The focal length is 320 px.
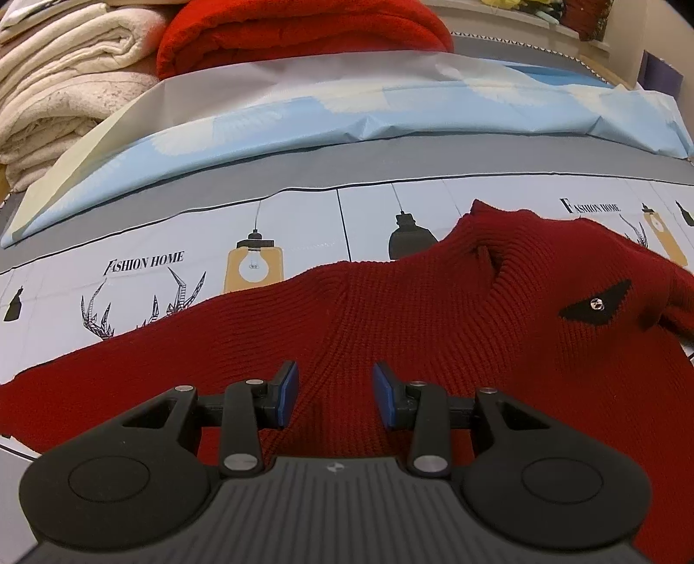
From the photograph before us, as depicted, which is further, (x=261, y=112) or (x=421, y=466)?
(x=261, y=112)

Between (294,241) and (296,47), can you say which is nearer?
(294,241)

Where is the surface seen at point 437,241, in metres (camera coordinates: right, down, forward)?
(0.104, -0.053, 0.329)

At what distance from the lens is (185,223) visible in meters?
0.372

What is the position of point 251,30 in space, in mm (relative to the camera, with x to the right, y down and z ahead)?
(-145, -435, 395)

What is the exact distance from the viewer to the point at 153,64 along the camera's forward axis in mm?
456

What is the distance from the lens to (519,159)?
40.2 centimetres

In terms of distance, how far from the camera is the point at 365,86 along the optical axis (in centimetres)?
49.8

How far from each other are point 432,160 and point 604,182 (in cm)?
31.0

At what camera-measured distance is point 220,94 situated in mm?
464

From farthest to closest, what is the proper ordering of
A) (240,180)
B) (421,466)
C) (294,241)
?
(240,180) > (294,241) > (421,466)

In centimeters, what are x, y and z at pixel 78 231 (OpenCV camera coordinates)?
(-42.6, -9.9, 39.9)

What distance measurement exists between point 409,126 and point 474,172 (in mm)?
126

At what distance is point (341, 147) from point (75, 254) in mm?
435

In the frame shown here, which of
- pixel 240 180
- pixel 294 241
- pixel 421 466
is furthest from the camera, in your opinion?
pixel 240 180

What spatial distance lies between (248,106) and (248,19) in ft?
0.537

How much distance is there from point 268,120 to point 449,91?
330mm

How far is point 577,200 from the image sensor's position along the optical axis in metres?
0.353

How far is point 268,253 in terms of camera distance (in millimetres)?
333

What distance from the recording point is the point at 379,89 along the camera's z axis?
19.41 inches

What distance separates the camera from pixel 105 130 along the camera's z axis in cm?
40.9

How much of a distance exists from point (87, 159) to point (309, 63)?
0.439 m
